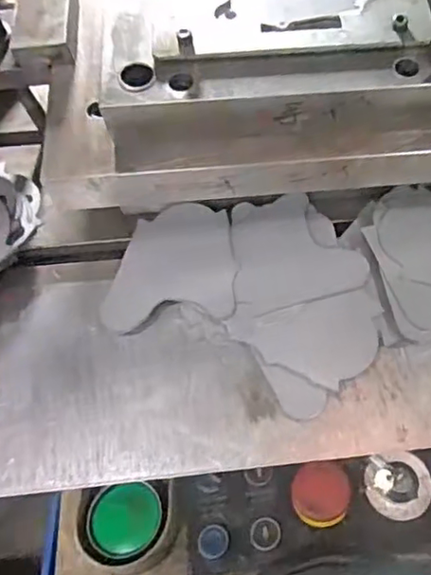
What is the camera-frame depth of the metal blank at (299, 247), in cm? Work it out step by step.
Opposite edges: (233, 259), (366, 260)
True span parallel to the image plane: about 13.7 cm
Span in pixels = sqrt((366 - 233)^2 + (260 - 259)^2) = 133 px
Focal length: about 570 px
Depth = focal length * true span / span in pixels = 570 * 13.7 / 133 = 58.7 cm
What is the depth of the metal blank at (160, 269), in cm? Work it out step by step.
Opposite edges: (100, 305), (234, 305)
True span parallel to the image plane: about 13.8 cm
Span in pixels = 234 - 100 = 134 px
Depth = focal length * true span / span in pixels = 570 * 13.8 / 134 = 58.7 cm
